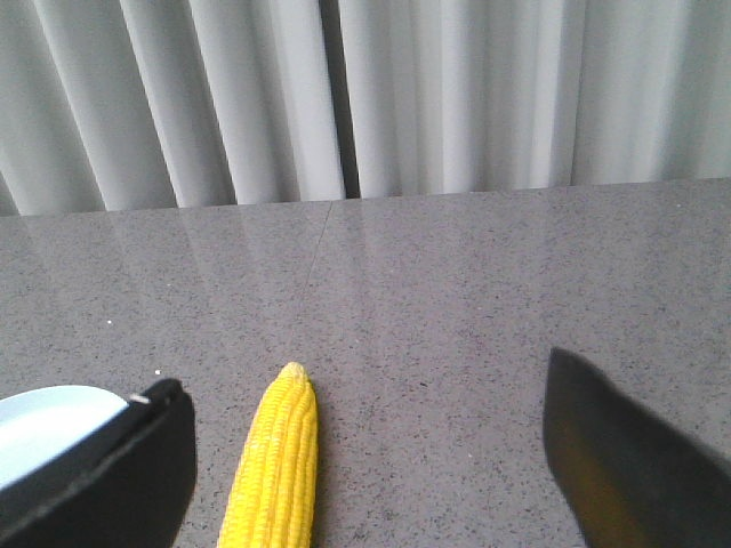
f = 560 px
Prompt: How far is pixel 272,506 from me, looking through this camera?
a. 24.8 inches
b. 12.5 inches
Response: b. 12.5 inches

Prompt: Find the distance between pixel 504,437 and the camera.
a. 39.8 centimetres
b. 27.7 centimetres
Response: a. 39.8 centimetres

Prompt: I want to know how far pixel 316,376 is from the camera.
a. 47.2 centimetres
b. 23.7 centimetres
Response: a. 47.2 centimetres

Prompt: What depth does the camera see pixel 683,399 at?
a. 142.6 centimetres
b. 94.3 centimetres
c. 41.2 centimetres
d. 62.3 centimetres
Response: c. 41.2 centimetres

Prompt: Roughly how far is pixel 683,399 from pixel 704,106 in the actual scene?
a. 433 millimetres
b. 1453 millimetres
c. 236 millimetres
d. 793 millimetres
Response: a. 433 millimetres

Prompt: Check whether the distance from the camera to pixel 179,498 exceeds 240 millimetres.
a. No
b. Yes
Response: a. No

